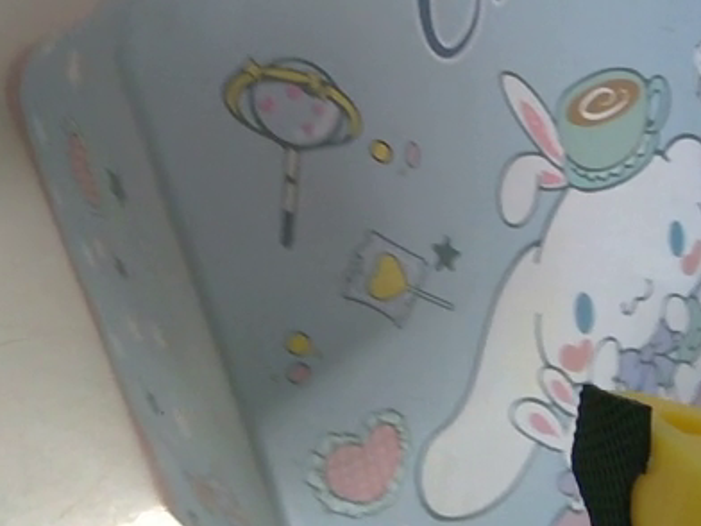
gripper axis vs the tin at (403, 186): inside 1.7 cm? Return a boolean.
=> False
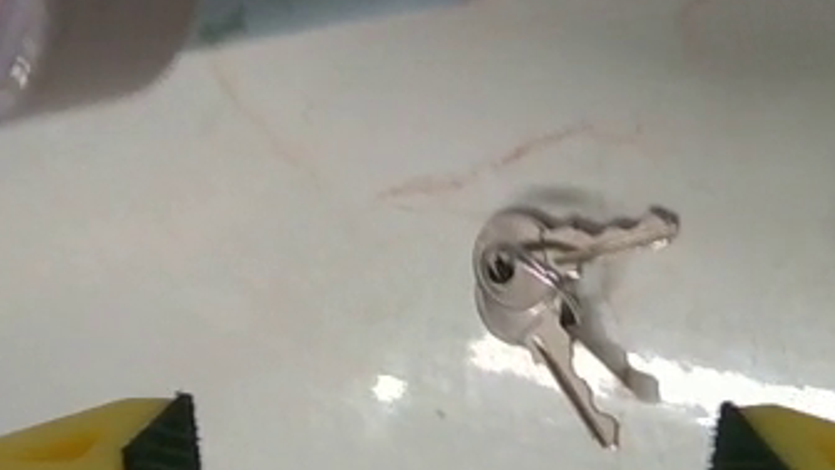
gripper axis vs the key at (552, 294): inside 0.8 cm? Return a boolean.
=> False
